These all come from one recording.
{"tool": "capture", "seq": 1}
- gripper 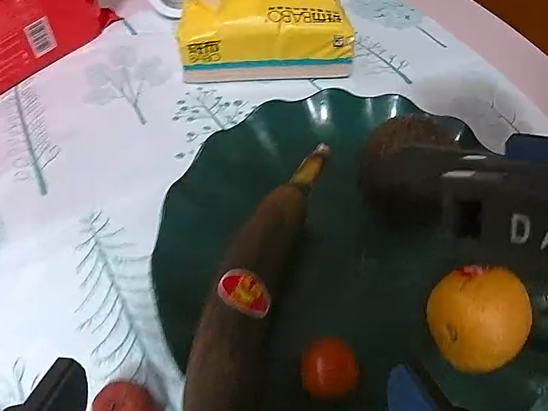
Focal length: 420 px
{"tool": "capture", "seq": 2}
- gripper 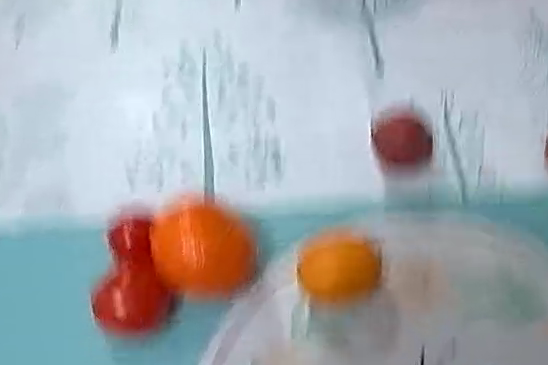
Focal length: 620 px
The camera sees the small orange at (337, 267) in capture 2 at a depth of 25 cm.
